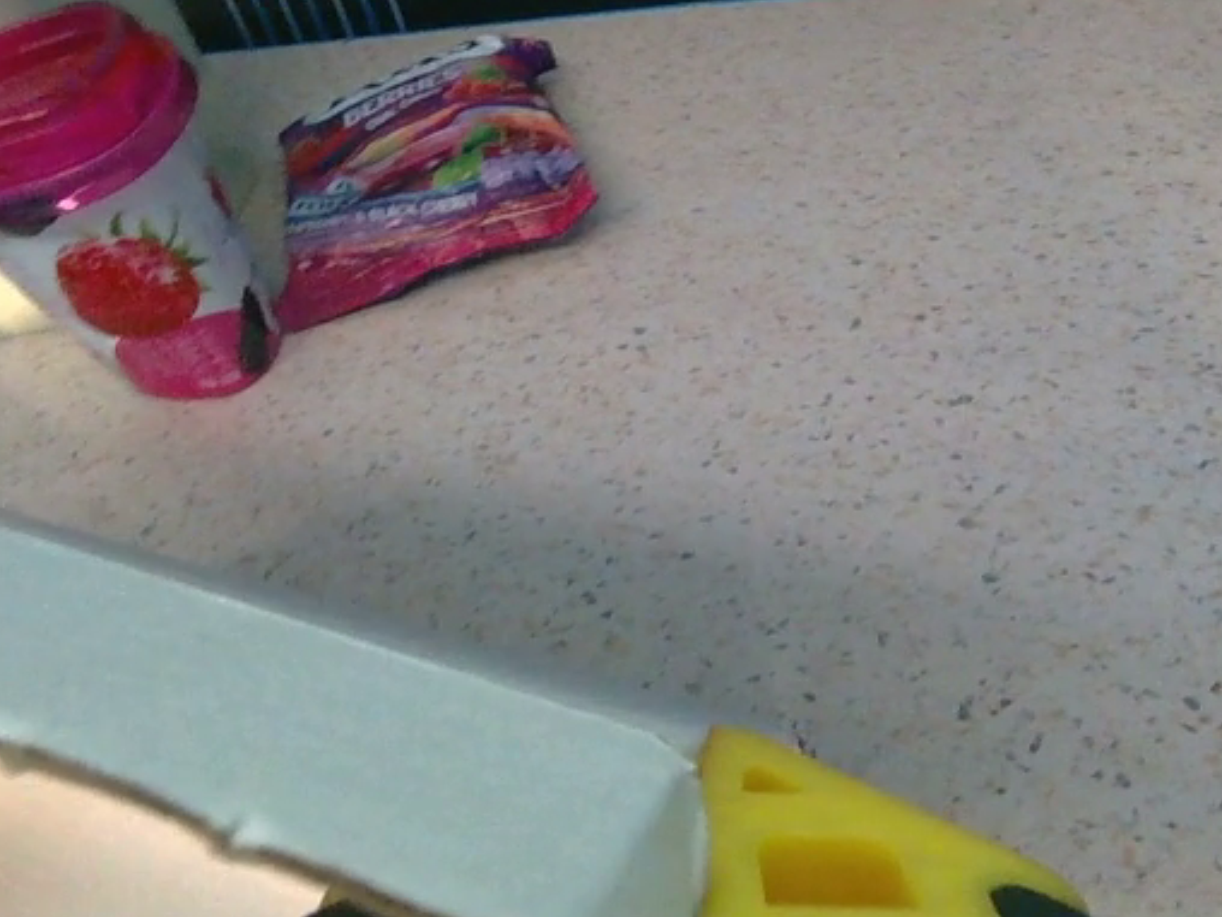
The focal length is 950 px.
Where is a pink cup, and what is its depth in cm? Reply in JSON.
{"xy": [51, 140], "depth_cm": 25.6}
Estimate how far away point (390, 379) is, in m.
0.328
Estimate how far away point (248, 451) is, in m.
0.316
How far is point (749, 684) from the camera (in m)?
0.225
